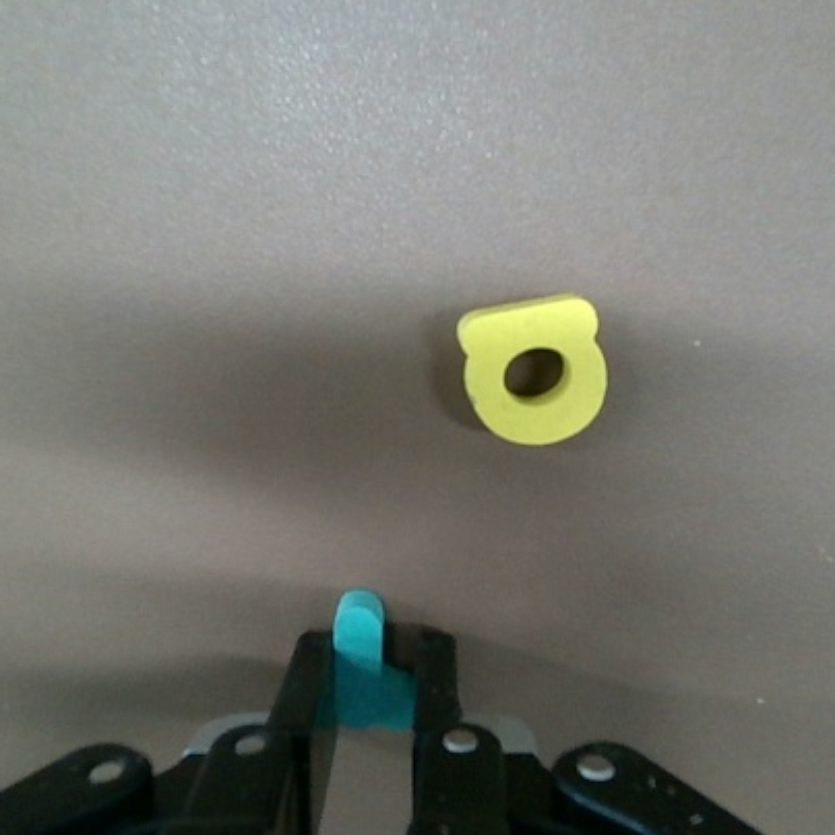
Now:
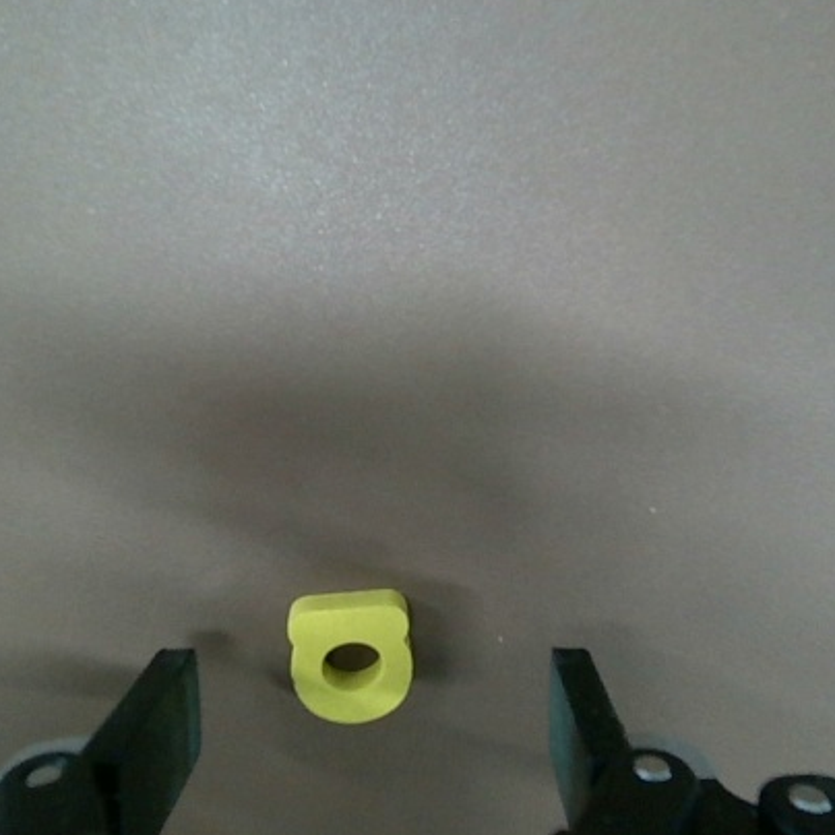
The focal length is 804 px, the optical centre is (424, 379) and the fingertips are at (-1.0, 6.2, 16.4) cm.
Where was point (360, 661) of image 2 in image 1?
[546, 379]
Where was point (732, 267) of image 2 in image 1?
out of view
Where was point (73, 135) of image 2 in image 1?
out of view
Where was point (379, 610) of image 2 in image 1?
[561, 307]
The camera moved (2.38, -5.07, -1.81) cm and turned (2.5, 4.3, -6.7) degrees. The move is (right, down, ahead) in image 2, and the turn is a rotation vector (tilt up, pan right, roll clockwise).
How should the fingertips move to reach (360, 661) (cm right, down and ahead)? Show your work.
In image 1: (546, 379)
Lens distortion: small
Without the rotation = (546, 379) rotated by (-2.5, -4.3, 6.7) degrees = (482, 425)
Disparity in y = 425 - 661 = -236 px
Pixels from centre = 425 - 379 = 46 px
Depth = (focal length * move down - pixels from centre * move ahead) / disparity = (804 * (-5.07) - 46 * (-1.81)) / (-236) = (-4076.28 - (-83.26)) / (-236) = -3993.02 / (-236) = 16.9 cm
Right of the camera = (x - centre x) * depth / focal length = (360 - 424) * 16.9 / 804 = -1.3 cm
Down from the camera = (y - centre y) * depth / focal length = (661 - 379) * 16.9 / 804 = 5.9 cm
From the fingertips = (right, down, depth) - fingertips = (-1.3, 5.9, 16.9) - (-1.0, 6.2, 16.4) = (-0.3, -0.3, 0.5) cm
Between the fingers? yes
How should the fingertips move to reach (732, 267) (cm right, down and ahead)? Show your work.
In image 1: out of view, so can't triangulate
Depth: about 16.3 cm
Right of the camera = (x - centre x) * depth / focal length = (732 - 424) * 16.3 / 804 = 6.2 cm
Down from the camera = (y - centre y) * depth / focal length = (267 - 379) * 16.3 / 804 = -2.3 cm
From the fingertips = (right, down, depth) - fingertips = (6.2, -2.3, 16.3) - (-1.0, 6.2, 16.4) = (7.2, -8.5, -0.1) cm
Between the fingers? no
